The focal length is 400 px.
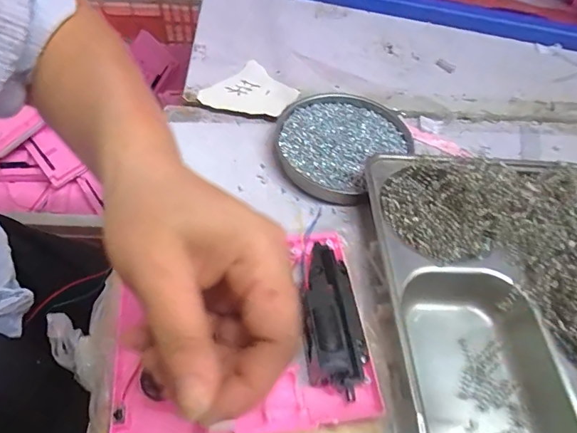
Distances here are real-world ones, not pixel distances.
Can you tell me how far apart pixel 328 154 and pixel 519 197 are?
0.573ft

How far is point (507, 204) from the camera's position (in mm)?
333

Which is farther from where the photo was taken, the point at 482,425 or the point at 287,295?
the point at 482,425

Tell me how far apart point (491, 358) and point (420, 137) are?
0.239 metres

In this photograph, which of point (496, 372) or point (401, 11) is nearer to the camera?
point (496, 372)

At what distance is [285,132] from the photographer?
42.3cm

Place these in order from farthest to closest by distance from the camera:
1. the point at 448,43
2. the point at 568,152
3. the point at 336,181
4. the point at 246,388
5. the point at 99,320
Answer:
the point at 448,43
the point at 568,152
the point at 336,181
the point at 99,320
the point at 246,388

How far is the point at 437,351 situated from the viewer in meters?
0.312

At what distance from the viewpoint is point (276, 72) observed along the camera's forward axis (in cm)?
48.7

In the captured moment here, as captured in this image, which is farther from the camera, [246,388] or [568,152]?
[568,152]

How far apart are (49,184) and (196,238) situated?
728 mm

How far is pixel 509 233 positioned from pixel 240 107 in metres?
0.291

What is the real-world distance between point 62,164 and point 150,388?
60.5 centimetres

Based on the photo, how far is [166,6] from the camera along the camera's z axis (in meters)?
1.160

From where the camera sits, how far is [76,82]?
0.275 metres

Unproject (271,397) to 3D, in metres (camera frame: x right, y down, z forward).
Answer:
(-0.011, 0.114, 0.253)

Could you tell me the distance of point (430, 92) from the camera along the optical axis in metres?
0.489

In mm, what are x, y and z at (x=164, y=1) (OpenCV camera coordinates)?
(-364, -628, 1157)

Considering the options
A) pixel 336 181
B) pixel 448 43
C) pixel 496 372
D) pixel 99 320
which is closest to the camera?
pixel 99 320

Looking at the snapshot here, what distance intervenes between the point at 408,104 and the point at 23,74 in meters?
0.380

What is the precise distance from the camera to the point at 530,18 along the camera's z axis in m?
0.564

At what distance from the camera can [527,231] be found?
326 millimetres

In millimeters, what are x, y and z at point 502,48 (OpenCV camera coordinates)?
(301, -236, 585)
